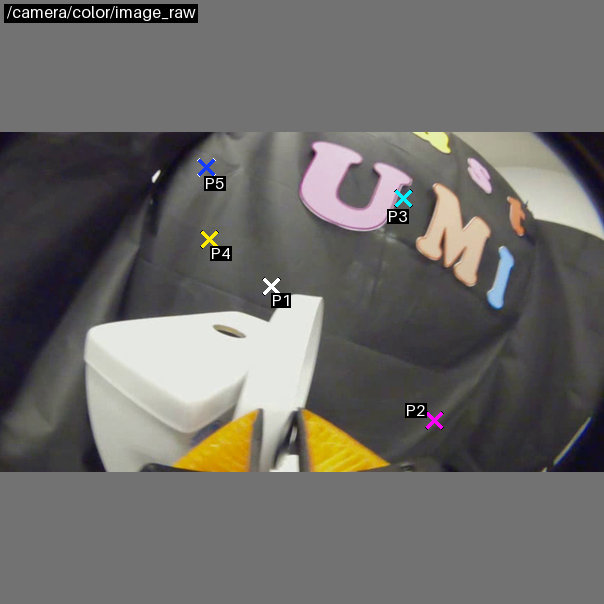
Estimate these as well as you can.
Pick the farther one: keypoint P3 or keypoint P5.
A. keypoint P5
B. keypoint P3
B
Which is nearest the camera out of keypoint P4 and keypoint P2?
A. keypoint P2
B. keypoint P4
B
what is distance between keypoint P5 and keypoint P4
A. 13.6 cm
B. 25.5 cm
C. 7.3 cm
B
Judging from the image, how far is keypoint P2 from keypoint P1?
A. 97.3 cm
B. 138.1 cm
A
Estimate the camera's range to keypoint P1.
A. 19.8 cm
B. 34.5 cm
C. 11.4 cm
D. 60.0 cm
D
